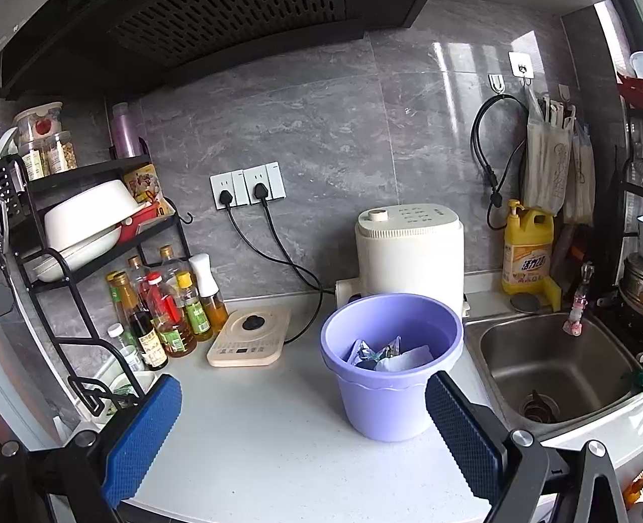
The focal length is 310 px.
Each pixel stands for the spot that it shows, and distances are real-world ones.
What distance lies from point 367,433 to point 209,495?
25.5 cm

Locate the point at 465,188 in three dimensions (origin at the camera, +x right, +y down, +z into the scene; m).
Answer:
(0.348, -0.180, 0.676)

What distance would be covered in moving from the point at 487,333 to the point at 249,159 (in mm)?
674

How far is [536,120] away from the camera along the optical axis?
543 mm

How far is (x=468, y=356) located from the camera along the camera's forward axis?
533 millimetres

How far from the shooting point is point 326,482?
347mm

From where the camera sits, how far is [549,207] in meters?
0.588

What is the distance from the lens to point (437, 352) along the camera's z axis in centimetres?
43.1

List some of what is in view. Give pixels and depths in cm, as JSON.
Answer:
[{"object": "purple bin", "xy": [390, 384], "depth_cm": 31.9}, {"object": "cream cooker", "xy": [410, 255], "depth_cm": 50.3}, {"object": "white counter", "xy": [282, 464], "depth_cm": 38.4}]

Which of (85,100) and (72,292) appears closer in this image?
(72,292)

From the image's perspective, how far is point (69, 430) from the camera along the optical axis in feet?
1.636

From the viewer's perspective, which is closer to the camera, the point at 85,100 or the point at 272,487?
the point at 272,487

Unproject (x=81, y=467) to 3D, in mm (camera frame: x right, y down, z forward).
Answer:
(-59, 49, 45)

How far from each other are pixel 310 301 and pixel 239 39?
65.8 centimetres

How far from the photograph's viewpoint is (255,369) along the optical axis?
2.002 ft

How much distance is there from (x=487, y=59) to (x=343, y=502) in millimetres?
920

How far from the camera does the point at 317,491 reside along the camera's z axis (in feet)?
1.095
